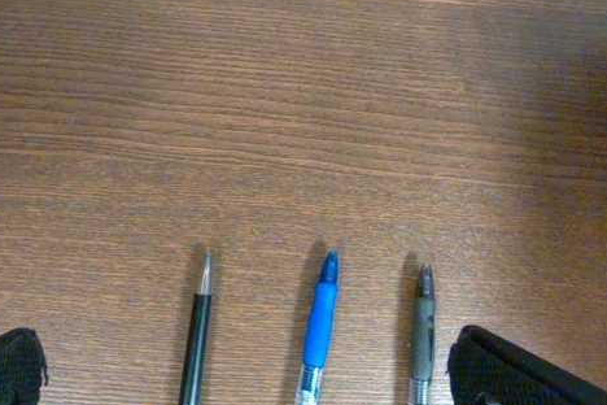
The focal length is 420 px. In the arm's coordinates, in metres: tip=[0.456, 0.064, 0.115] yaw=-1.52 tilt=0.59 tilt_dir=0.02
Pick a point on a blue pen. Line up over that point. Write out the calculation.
Blue pen: at (321, 323)
Spot straight below the gripper: (244, 298)
Offset right in the image: about 0.037 m
Offset up in the image: about -0.011 m
Image right, in the arm's axes = (cos(yaw), sin(yaw)) = (cos(-1.52), sin(-1.52)) = (0.051, -0.999)
Image up, in the arm's axes = (-sin(yaw), cos(yaw)) = (0.999, 0.051)
Move = offset right * image right + offset up * image up = 0.037 * (0.051, -0.999) + (-0.011) * (0.999, 0.051) = (-0.009, -0.038) m
New position = tip + move = (0.456, 0.064) + (-0.009, -0.038) = (0.447, 0.026) m
Distance to move = sqrt((-0.009)^2 + (-0.038)^2) = 0.039 m
Lined up before moving (within 0.02 m)? 0.039 >= 0.02, so no
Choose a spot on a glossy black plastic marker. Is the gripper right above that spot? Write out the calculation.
Glossy black plastic marker: at (199, 318)
Spot straight below the gripper: (244, 298)
Offset right in the image: about -0.024 m
Offset up in the image: about -0.010 m
Image right, in the arm's axes = (cos(yaw), sin(yaw)) = (cos(-1.52), sin(-1.52)) = (0.051, -0.999)
Image up, in the arm's axes = (-sin(yaw), cos(yaw)) = (0.999, 0.051)
Move = offset right * image right + offset up * image up = -0.024 * (0.051, -0.999) + (-0.010) * (0.999, 0.051) = (-0.011, 0.023) m
New position = tip + move = (0.456, 0.064) + (-0.011, 0.023) = (0.445, 0.087) m
Distance to move = sqrt((-0.011)^2 + 0.023^2) = 0.025 m
Lined up (within 0.02 m)? 0.025 >= 0.02, so no
